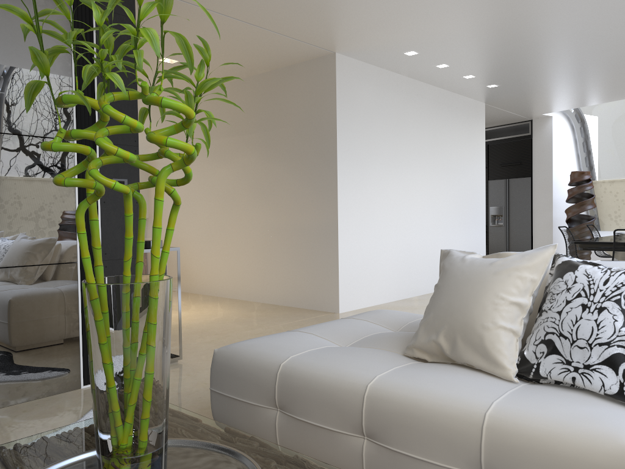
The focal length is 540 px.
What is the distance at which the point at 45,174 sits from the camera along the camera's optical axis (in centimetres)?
330

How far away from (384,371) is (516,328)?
52cm

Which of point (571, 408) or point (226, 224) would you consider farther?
point (226, 224)

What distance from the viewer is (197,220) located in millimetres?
7796

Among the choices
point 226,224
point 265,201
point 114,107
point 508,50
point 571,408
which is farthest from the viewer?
point 226,224

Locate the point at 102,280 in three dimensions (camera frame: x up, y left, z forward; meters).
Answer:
(-0.11, 0.50, 1.28)

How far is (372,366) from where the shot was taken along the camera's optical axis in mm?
2156

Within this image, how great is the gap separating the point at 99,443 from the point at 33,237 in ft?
7.90

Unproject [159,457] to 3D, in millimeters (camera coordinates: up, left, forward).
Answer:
(-513, 353, 1248)

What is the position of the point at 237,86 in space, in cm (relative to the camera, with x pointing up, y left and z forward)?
(195, 99, 712)

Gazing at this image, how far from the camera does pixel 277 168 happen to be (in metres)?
6.66

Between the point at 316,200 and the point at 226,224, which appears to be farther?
the point at 226,224

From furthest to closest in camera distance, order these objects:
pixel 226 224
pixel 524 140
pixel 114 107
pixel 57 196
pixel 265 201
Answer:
1. pixel 524 140
2. pixel 226 224
3. pixel 265 201
4. pixel 114 107
5. pixel 57 196

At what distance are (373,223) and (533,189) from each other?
17.4 ft

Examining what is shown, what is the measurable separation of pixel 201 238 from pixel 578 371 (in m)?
6.48

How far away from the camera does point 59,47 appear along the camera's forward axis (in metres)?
1.30

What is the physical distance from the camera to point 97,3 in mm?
3541

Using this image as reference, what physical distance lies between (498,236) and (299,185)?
6.20 m

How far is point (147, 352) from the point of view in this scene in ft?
3.95

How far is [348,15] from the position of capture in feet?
16.1

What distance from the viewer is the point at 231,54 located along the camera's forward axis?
19.6ft

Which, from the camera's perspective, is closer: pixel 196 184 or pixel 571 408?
pixel 571 408

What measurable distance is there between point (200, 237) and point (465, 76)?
13.9 ft
